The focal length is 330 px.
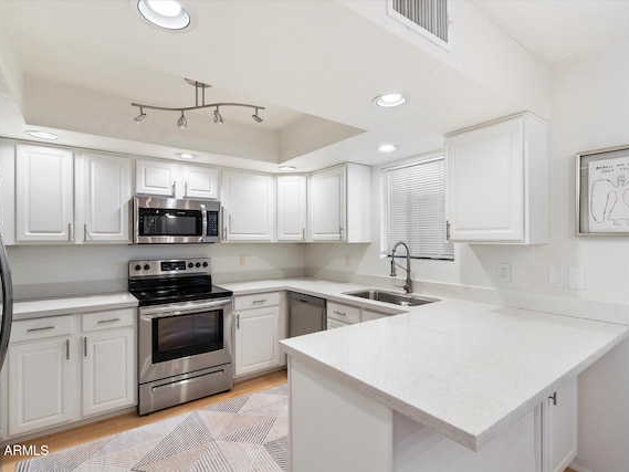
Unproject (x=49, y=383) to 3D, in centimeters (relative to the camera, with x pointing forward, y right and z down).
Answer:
(234, -181, 101)

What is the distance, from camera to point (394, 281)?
3114mm

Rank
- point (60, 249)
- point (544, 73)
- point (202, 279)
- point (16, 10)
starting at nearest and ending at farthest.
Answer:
point (16, 10)
point (544, 73)
point (60, 249)
point (202, 279)

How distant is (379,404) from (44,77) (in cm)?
283

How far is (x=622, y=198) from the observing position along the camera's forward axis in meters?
1.71

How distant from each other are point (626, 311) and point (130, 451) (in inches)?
119

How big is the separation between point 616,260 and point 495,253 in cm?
66

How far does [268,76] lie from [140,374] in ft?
7.84

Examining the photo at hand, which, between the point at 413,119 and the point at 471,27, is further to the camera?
the point at 413,119

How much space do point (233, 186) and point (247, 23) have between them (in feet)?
7.76

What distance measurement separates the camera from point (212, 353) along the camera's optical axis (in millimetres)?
2941

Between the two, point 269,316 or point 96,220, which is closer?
point 96,220

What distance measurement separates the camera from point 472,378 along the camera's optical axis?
1145 mm

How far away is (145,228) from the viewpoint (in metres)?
2.88

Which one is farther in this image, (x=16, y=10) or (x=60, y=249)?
(x=60, y=249)

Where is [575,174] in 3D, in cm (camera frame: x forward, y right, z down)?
(189, 150, -36)

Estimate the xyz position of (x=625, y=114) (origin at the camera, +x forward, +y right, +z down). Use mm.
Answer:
(1732, 1646, -643)

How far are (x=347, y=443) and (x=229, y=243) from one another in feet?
9.07

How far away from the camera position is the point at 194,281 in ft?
11.2

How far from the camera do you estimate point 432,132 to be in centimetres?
226

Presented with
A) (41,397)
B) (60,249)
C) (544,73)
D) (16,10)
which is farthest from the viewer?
(60,249)

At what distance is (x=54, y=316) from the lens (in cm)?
235

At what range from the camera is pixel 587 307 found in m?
1.86
